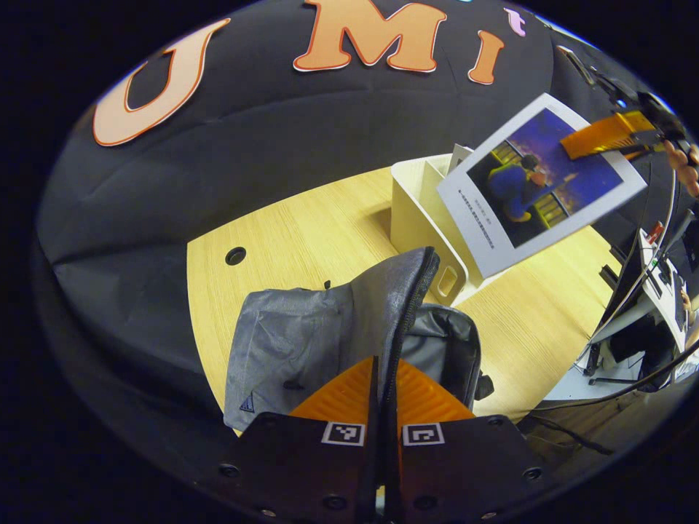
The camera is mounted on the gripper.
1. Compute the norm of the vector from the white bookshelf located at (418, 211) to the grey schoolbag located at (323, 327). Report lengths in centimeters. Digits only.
25.3
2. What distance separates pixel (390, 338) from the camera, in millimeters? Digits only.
123
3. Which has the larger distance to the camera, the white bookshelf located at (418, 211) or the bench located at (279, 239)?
bench
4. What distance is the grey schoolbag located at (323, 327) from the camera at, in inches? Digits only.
13.9
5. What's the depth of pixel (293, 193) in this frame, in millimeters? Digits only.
632
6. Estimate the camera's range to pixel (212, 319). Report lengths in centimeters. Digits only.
41.8
